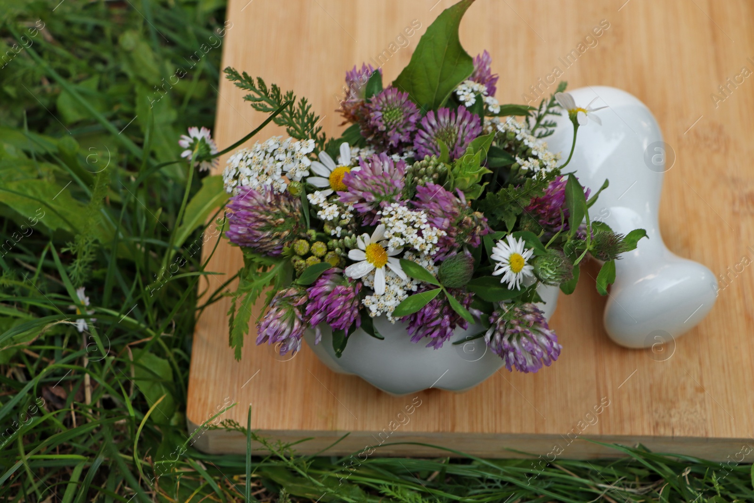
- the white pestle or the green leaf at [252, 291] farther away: the white pestle
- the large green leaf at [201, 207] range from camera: 0.437 m
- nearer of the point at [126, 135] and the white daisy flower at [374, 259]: the white daisy flower at [374, 259]
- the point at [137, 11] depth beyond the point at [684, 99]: 0.098 m
